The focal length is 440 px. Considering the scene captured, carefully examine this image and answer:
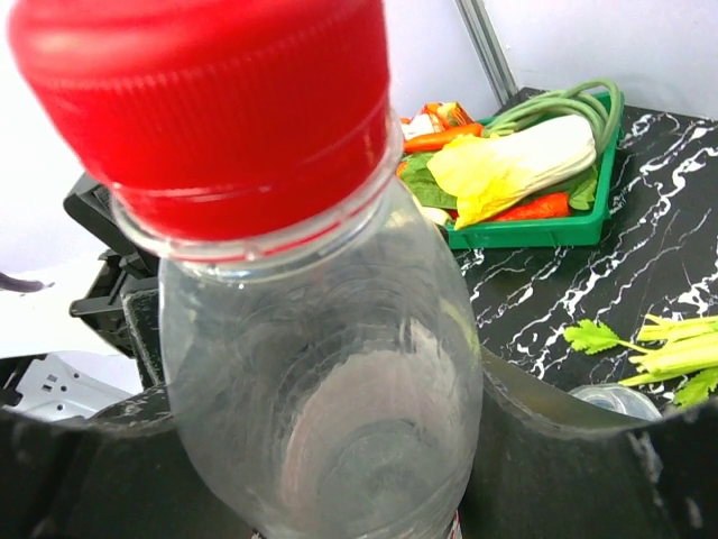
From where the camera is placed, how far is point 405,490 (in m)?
0.083

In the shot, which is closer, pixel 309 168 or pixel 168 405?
pixel 309 168

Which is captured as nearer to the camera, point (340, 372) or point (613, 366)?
point (340, 372)

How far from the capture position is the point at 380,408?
0.251ft

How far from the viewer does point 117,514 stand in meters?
0.057

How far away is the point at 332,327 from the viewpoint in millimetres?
71

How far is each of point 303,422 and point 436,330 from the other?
1.13 inches

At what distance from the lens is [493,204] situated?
0.577 metres

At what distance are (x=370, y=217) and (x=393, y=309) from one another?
17mm

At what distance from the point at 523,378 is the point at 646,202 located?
0.578 m

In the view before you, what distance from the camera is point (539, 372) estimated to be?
0.503m

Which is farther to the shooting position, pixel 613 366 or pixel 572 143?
pixel 572 143

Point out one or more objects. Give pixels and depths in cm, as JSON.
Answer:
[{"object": "cap", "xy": [214, 101], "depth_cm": 4.6}]

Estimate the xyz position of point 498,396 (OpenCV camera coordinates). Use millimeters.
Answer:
(25, 23, 82)

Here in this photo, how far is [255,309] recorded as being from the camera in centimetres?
6.7

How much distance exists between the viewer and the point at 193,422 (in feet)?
0.236

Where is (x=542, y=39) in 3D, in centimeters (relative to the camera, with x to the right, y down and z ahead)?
(29.3, -38.3, 71.2)

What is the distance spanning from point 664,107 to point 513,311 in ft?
1.234
